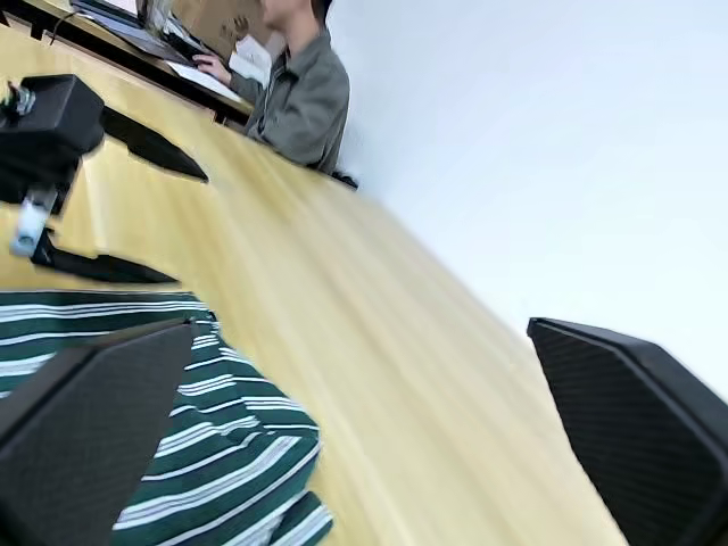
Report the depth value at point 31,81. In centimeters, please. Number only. 19.5
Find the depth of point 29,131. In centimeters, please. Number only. 18.1
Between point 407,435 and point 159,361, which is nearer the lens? point 159,361
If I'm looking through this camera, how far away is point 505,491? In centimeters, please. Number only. 33.4
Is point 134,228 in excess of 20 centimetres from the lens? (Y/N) Y
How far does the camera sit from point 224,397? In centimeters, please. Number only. 24.4
